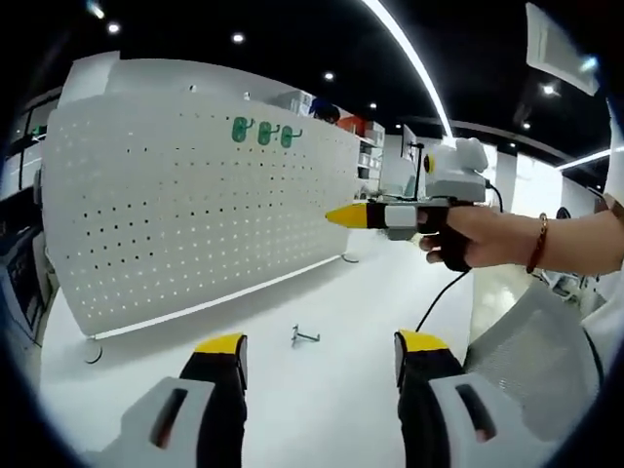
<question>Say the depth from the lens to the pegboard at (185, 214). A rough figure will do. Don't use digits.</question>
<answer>twenty-seven centimetres</answer>
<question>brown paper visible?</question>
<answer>no</answer>
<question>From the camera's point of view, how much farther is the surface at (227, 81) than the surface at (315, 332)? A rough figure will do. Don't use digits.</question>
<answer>one hundred seventy-four centimetres</answer>
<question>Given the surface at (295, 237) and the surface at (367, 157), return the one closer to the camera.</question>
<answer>the surface at (295, 237)</answer>
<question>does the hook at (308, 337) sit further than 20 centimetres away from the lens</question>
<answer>yes</answer>
